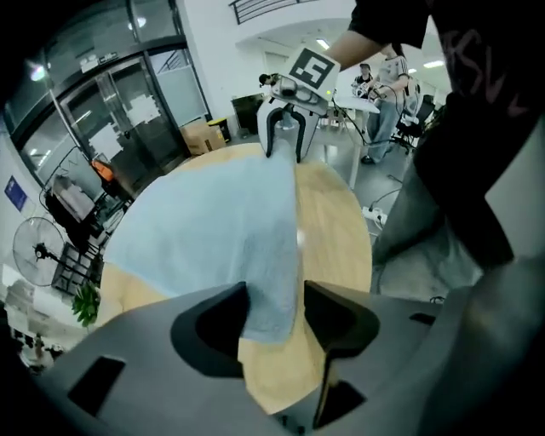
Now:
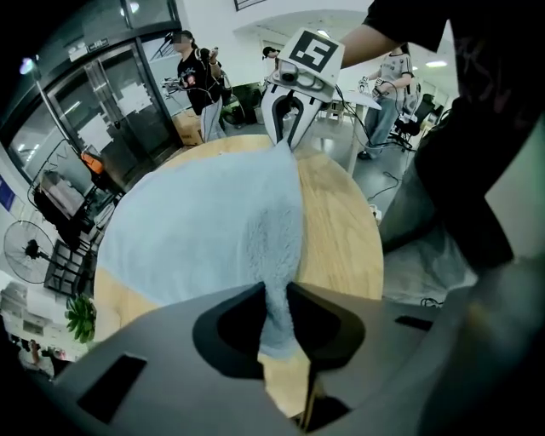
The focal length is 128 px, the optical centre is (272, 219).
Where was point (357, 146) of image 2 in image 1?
[358, 151]
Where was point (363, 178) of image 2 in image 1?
[366, 182]
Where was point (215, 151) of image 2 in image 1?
[216, 159]
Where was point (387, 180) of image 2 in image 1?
[392, 183]
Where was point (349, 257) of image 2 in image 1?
[341, 257]
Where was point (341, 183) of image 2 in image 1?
[336, 187]
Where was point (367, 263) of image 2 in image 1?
[360, 262]
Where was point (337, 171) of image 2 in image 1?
[332, 176]
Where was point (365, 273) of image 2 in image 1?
[358, 272]
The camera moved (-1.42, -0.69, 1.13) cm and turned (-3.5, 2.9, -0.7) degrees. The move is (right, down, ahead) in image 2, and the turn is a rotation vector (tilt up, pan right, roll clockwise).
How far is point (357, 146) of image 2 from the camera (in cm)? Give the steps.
Same point in image 1: (358, 151)
Lens distortion: too large to triangulate
Depth by eye ~ 84.6 cm
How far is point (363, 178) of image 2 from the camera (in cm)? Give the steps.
Same point in image 1: (366, 182)
Lens distortion: too large to triangulate
Depth by eye ~ 115.2 cm
